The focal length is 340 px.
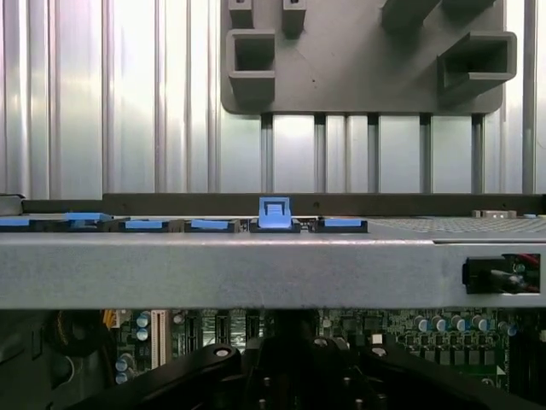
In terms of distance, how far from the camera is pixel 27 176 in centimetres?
24.3

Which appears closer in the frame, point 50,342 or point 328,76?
point 50,342

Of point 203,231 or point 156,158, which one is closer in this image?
point 203,231

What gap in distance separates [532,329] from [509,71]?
0.17 meters

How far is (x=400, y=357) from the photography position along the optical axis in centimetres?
9.8

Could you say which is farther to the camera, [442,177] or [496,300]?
[442,177]

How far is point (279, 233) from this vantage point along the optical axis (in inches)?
3.90

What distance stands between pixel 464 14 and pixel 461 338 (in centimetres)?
23.4

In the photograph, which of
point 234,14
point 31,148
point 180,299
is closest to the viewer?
point 180,299

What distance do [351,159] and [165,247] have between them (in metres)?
0.20

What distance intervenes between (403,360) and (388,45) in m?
0.23

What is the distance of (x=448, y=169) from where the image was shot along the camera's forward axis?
0.25 metres

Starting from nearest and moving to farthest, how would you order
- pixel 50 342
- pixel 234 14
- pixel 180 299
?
pixel 180 299 < pixel 50 342 < pixel 234 14

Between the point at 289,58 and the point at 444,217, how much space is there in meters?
0.16

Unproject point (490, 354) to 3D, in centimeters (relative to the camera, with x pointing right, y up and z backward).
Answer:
(15.1, -10.1, -23.0)

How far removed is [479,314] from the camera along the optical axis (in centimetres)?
23.2

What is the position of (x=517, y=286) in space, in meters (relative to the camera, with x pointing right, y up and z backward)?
(0.053, -0.017, -0.072)

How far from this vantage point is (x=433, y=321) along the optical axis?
0.753ft

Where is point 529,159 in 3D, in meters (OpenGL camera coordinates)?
(0.196, 0.038, -0.253)

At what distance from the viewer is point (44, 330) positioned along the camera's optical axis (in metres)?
0.17

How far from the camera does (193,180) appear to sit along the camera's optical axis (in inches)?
9.72

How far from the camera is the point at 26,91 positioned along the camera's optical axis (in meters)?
0.24

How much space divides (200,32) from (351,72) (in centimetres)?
11.5
